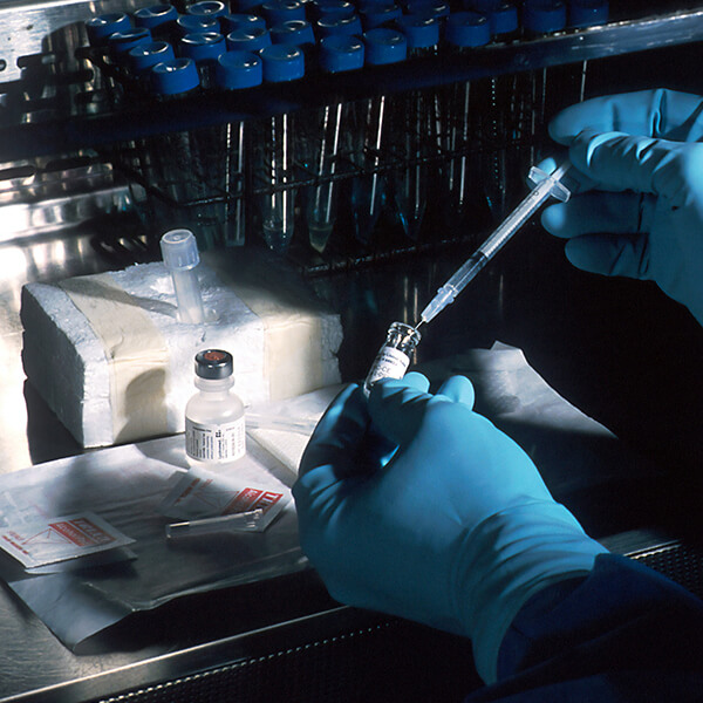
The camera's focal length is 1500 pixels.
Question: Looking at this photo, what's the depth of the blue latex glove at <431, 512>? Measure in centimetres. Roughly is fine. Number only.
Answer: 62

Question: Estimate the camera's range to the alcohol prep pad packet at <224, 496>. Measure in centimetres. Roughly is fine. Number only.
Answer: 71

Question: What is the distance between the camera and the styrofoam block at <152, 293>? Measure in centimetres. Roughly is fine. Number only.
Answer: 80

